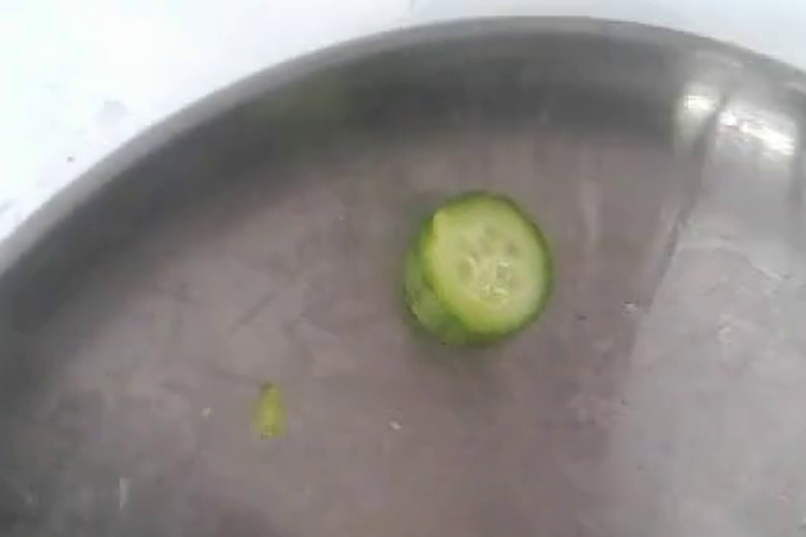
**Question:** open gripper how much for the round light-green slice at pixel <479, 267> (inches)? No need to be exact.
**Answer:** 1 in

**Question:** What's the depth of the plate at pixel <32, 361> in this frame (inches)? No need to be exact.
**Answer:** 6 in

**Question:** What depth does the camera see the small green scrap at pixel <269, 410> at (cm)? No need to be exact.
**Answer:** 17 cm

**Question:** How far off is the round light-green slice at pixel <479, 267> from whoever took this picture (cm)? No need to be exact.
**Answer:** 17 cm

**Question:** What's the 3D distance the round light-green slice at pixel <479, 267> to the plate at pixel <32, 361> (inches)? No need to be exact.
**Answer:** 3 in

